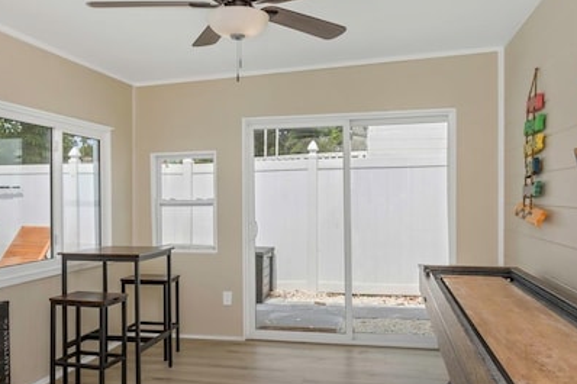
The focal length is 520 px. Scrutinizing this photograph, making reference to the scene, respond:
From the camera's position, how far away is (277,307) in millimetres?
5145

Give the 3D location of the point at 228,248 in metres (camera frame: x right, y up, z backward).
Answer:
(-0.60, -0.56, -5.07)

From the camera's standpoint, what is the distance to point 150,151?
17.2 feet

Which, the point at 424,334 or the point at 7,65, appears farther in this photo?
the point at 424,334

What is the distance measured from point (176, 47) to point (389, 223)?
2488 millimetres

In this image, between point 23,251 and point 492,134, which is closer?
point 23,251

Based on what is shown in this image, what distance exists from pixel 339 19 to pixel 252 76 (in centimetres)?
158

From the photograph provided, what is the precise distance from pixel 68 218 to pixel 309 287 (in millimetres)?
2343

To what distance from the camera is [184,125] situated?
5166mm

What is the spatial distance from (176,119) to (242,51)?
1.25 metres

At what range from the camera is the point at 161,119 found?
5.22m

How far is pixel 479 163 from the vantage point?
466 cm

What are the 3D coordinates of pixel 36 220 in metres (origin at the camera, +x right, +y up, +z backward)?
(-1.97, -0.23, -3.84)

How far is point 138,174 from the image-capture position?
5.24 meters

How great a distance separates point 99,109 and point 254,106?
147 cm

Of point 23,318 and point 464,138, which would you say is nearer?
point 23,318

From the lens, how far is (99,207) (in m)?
4.74

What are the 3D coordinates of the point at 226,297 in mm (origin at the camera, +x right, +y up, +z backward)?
(-616, -1046, -5050)

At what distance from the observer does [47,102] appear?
3.86 m

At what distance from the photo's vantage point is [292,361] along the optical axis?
14.3 ft

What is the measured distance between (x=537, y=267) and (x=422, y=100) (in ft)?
5.97
